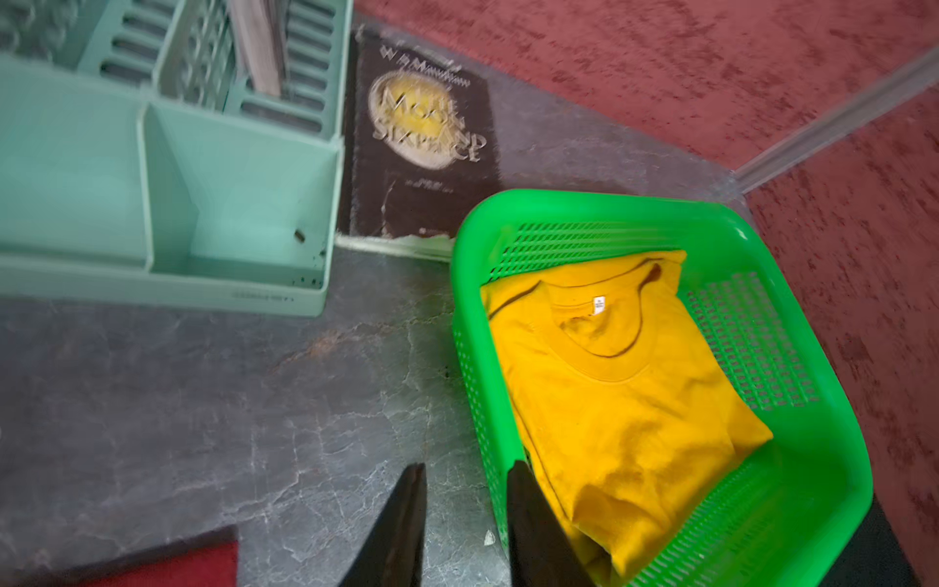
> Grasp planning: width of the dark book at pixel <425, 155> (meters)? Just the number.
0.142
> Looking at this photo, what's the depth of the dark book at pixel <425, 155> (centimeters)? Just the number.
30.3
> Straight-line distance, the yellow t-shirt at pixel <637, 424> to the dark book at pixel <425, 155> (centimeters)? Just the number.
29.8
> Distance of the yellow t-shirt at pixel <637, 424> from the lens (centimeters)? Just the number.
29.5
